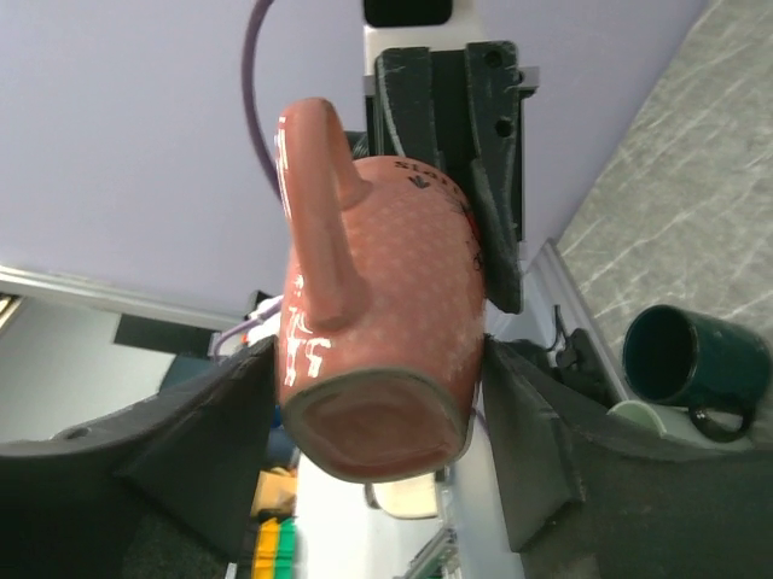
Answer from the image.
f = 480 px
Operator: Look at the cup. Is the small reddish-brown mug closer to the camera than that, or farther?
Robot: Closer.
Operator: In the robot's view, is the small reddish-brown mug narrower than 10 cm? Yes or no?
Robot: Yes.
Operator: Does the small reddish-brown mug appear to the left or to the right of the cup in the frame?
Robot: Left.
